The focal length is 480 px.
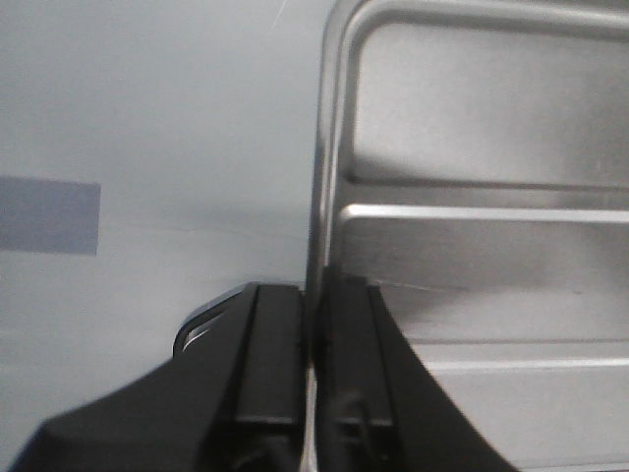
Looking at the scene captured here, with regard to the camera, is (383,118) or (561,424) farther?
(561,424)

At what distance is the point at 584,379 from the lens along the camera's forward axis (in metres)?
0.153

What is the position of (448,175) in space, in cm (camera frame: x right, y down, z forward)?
(4.0, -1.1, 13.3)

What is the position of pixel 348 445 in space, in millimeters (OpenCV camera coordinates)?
(6, 33, 69)

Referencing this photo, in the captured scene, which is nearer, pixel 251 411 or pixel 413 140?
pixel 251 411

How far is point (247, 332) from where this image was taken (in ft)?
0.302

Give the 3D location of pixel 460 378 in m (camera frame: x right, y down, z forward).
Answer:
(0.048, 0.050, 0.148)

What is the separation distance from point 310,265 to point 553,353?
8.6 cm

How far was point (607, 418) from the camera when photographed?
0.511 feet

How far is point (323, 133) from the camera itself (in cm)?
12.0

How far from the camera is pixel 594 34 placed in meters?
0.128

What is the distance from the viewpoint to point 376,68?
12.4 centimetres

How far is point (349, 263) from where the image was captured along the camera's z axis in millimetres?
136

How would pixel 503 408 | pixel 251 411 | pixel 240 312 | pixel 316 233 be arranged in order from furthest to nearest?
pixel 503 408 → pixel 316 233 → pixel 240 312 → pixel 251 411

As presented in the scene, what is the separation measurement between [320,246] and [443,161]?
0.041 m

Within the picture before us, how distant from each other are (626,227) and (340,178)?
0.280ft

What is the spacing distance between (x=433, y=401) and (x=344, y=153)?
0.237 feet

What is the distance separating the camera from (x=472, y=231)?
0.135m

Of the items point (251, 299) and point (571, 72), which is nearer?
point (251, 299)

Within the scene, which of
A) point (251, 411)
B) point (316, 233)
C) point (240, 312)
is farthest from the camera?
point (316, 233)

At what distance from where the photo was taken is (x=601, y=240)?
14.0 centimetres

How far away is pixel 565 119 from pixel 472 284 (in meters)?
0.052

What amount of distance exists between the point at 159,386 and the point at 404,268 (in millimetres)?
86
